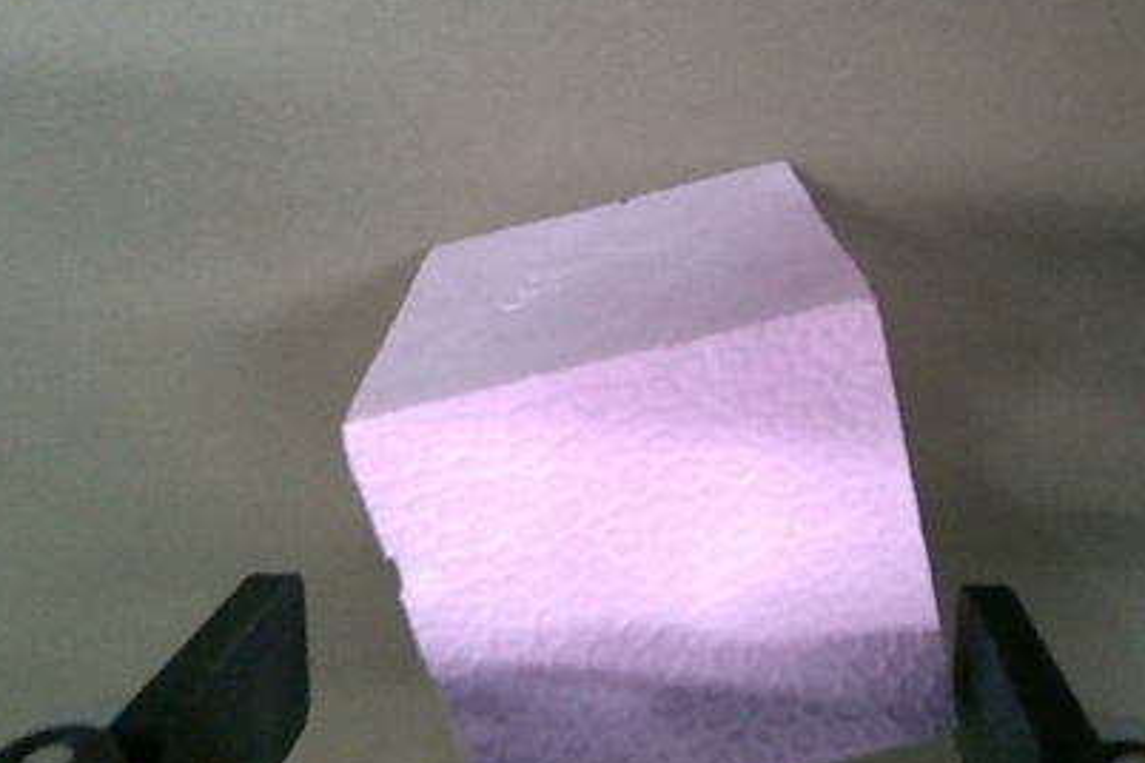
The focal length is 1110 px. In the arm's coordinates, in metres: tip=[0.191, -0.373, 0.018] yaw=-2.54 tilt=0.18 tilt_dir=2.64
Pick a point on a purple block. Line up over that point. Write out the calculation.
Purple block: pixel (625, 425)
Where the gripper would land: (631, 640)
Gap right in the image ≈ 0.000 m
Gap up in the image ≈ 0.051 m
Image right, in the arm's axes = (cos(yaw), sin(yaw)) = (cos(-2.54), sin(-2.54)) = (-0.824, -0.566)
Image up, in the arm's axes = (-sin(yaw), cos(yaw)) = (0.566, -0.824)
Move = gap right · image right + gap up · image up = 0.000 · (-0.824, -0.566) + 0.051 · (0.566, -0.824) = (0.029, -0.042) m
Target = tip + move = (0.191, -0.373) + (0.029, -0.042) = (0.220, -0.415) m
Length of the move = √(0.029² + (-0.042)²) = 0.051 m
Lined up before the move (within 0.02 m)? 0.051 ≥ 0.02, so no
